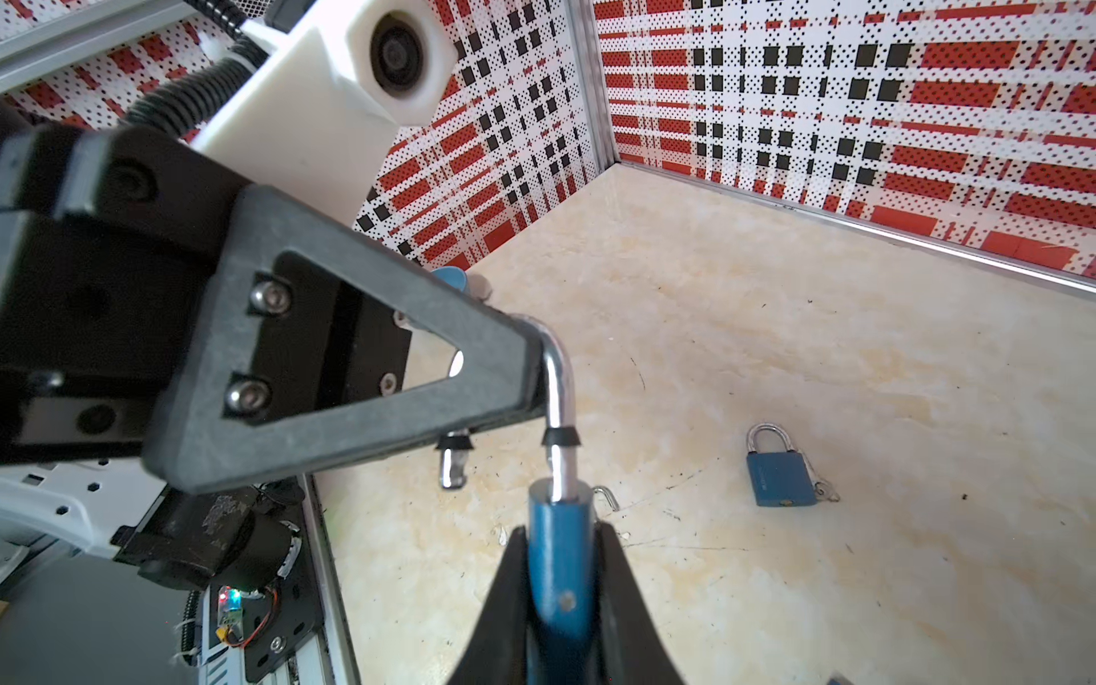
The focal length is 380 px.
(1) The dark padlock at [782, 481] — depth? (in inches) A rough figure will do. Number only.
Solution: 13
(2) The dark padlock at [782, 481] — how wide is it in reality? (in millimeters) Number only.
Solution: 46
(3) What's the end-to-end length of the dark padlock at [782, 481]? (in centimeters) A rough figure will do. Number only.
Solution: 7
